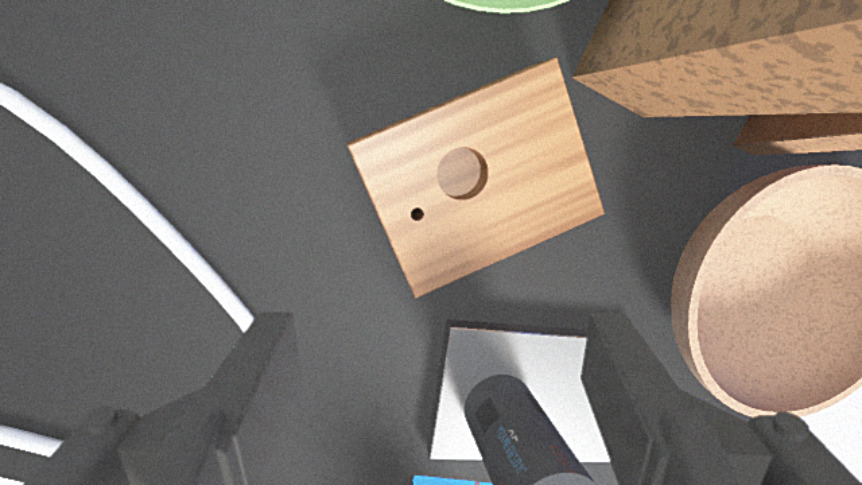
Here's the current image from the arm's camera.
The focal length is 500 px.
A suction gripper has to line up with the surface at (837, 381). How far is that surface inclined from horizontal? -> around 85°
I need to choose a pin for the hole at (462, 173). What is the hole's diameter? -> around 0.8 inches
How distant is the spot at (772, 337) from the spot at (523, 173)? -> around 6.4 inches
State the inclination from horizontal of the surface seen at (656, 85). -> around 90°
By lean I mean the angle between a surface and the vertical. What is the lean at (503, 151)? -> around 90°
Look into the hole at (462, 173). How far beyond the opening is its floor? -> around 0.5 inches
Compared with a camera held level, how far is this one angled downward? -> around 74°
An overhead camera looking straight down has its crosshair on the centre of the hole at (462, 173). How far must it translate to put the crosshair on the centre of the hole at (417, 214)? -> around 0.9 inches
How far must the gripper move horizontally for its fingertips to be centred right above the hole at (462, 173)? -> around 1.5 inches
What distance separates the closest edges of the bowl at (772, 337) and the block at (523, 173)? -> around 1.6 inches
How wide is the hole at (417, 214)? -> around 0.2 inches
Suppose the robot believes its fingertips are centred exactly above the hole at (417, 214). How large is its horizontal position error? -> around 0.7 inches
